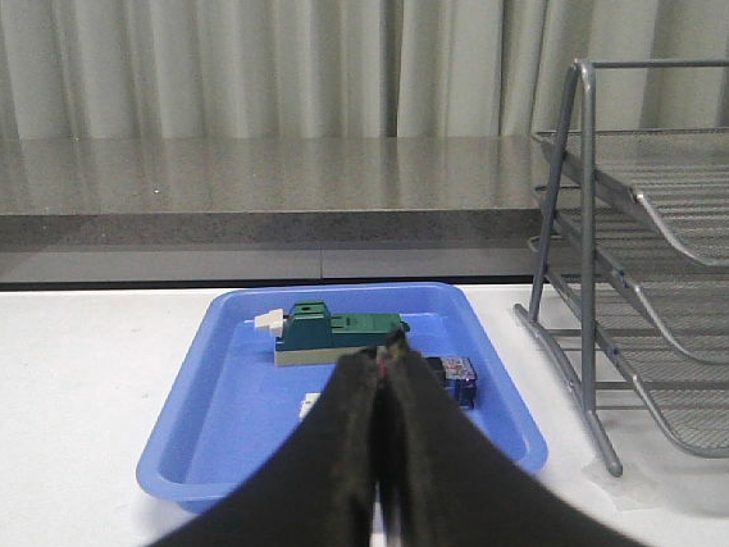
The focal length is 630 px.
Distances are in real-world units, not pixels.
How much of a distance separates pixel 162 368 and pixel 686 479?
1.405 feet

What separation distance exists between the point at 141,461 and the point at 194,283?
1.254ft

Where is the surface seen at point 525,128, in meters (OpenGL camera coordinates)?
(0.336, 0.302, -1.294)

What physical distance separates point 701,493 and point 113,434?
41.2cm

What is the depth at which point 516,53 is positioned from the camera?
1243mm

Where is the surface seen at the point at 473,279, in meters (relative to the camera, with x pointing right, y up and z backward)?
(0.133, -0.008, -0.763)

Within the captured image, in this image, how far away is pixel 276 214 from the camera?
72.8cm

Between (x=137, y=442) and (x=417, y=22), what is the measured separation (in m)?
1.017

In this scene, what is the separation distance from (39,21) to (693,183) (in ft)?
4.013

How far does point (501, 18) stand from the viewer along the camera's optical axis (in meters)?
1.220

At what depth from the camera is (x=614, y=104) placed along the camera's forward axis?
1.293 metres

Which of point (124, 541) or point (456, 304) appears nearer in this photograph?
point (124, 541)

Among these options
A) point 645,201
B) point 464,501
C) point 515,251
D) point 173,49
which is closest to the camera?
point 464,501

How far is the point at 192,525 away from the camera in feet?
0.224

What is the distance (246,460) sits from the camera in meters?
0.445

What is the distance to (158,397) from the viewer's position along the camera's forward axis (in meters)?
0.530

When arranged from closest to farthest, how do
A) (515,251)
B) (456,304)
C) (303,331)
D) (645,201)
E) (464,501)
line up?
(464,501) → (645,201) → (303,331) → (456,304) → (515,251)

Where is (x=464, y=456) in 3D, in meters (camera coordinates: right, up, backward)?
(0.013, -0.023, -0.081)

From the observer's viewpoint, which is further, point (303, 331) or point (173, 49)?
point (173, 49)

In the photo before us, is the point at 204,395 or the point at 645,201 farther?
the point at 204,395

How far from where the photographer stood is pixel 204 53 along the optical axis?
4.197 ft

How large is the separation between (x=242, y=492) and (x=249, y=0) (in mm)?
1290

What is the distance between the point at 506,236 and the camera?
737mm
